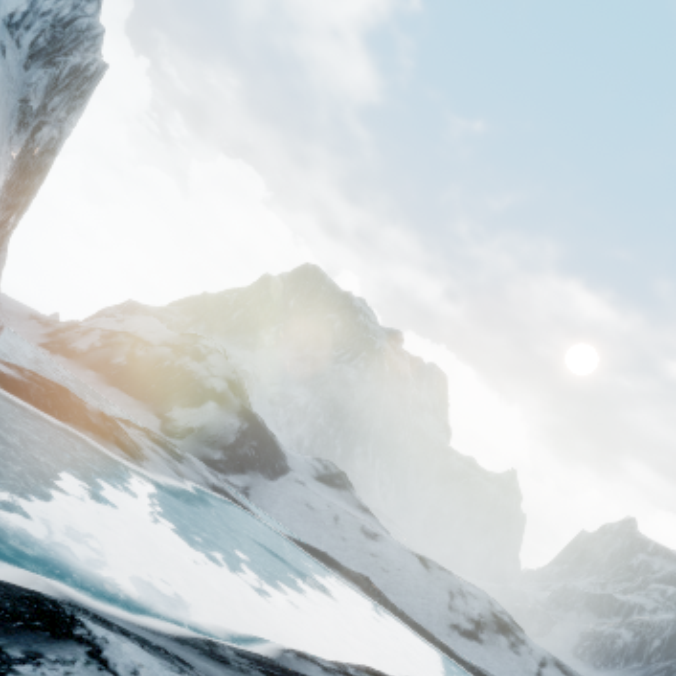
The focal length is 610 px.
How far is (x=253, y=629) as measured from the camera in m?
11.0

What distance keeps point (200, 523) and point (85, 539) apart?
7464mm

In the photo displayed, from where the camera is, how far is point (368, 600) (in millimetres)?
24027

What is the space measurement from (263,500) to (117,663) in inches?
1109

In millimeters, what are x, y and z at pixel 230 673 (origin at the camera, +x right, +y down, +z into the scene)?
(-1146, 3634, 6600)

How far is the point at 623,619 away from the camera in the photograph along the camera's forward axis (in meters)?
55.5

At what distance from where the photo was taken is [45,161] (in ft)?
82.1

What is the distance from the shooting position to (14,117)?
22.3m

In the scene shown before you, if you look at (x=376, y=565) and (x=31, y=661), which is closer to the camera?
(x=31, y=661)

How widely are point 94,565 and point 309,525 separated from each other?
23302 mm

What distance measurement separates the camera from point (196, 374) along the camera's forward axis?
3731 centimetres

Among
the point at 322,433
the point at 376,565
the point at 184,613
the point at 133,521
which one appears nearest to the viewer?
the point at 184,613

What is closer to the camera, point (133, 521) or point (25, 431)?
point (133, 521)

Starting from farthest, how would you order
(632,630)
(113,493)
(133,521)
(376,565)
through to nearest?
(632,630)
(376,565)
(113,493)
(133,521)

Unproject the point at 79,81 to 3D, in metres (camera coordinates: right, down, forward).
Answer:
(-10.40, -10.34, 25.50)

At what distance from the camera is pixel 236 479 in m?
32.0

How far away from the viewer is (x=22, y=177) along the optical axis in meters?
24.2

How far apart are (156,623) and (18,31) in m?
22.6

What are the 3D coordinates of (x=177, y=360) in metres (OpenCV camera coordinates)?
(-9.71, 1.47, 37.75)

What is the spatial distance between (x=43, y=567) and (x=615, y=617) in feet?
218

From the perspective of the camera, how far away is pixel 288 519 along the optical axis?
3085 centimetres

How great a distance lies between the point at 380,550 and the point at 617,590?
57.4 metres

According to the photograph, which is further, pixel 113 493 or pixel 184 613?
pixel 113 493
